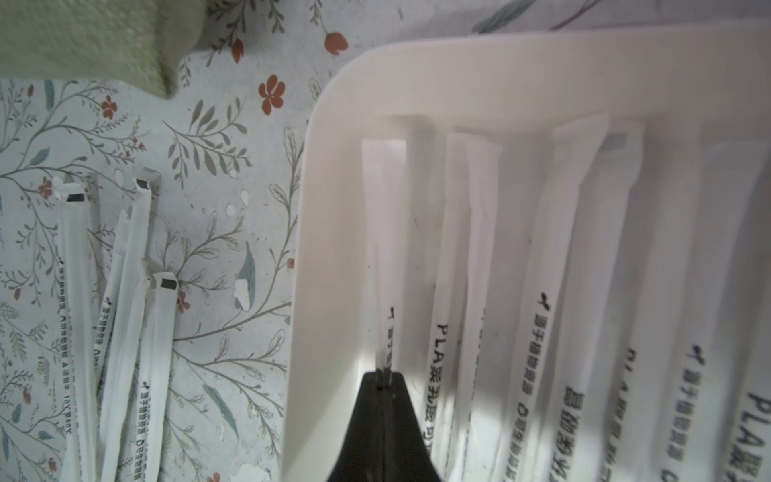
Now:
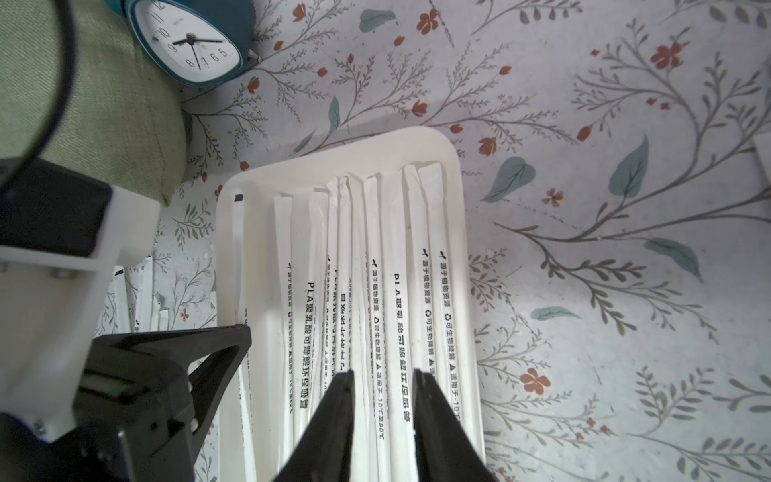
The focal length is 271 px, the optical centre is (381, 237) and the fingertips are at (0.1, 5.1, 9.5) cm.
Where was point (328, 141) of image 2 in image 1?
[593, 18]
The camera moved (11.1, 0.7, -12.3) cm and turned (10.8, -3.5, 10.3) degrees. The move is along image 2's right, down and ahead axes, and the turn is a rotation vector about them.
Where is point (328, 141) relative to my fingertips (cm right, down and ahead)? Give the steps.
In image 1: (593, 18)
Lens distortion: small
Corrected for the turn = (593, 18) rotated by (-10.8, 3.5, -10.3) degrees = (555, 54)
Disparity in x = 555 − 328 = 227 px
Pixels from centre = 555 − 381 = 174 px
Depth = (focal length × move right − pixels from centre × move ahead) / disparity = (271 × 11.1 − 174 × (-12.3)) / 227 = (3008.1 − (-2140.2)) / 227 = 5148.3 / 227 = 22.7 cm
Right of the camera ≈ -4.4 cm
Down from the camera ≈ -7.5 cm
Offset = (right, down, depth) − fingertips = (-4.4, -7.5, 22.7) − (0.1, 5.1, 9.5) = (-4.5, -12.6, 13.2) cm
Between the fingers? no
